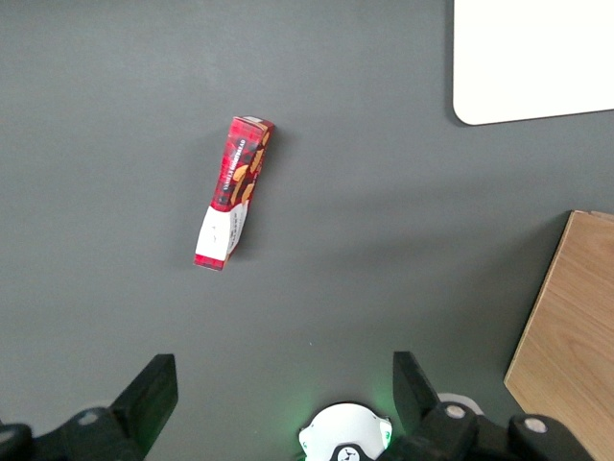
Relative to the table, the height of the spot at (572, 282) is 3 inches.
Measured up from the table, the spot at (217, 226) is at 4 inches.
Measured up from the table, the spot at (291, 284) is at 0 inches.
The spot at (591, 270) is 4 inches above the table.
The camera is 23 inches above the table.
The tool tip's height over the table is 17 inches.
